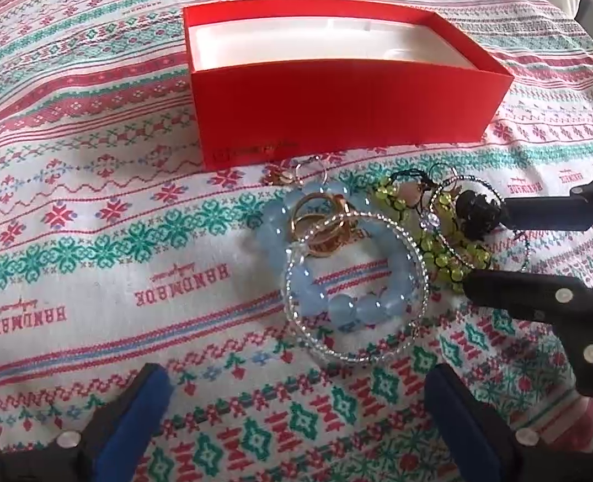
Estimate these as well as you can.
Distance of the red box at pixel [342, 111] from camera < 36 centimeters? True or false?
true

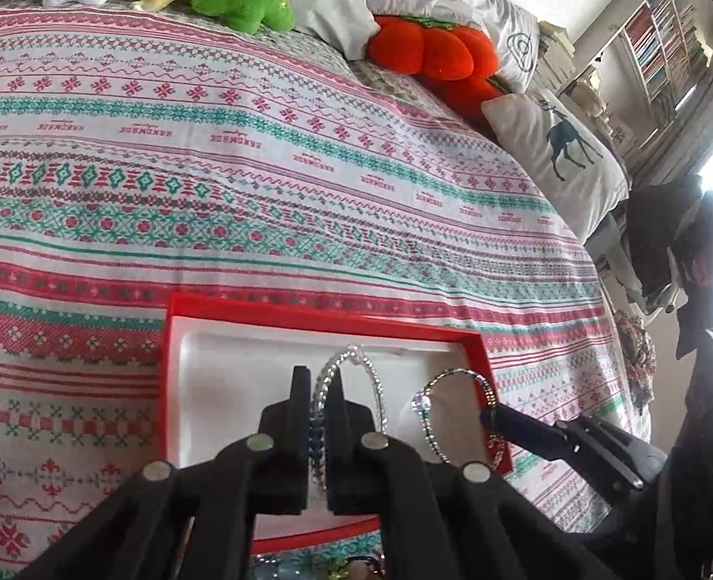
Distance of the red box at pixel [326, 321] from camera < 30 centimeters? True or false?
true

